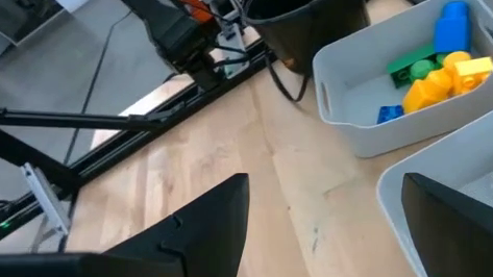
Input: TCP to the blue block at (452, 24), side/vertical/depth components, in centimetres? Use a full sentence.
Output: My fingers reach the blue block at (452, 24) once I move 16.7 centimeters right, 3.4 centimeters up and 29.4 centimeters forward.
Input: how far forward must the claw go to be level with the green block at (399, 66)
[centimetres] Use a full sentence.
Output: Moving straight along its axis, the tool tip reaches the level of the green block at (399, 66) after 32.1 centimeters.
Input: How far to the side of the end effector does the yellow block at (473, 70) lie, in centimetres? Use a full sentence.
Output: In the left-right direction, the yellow block at (473, 70) is displaced from the claw by 16.3 centimeters right.
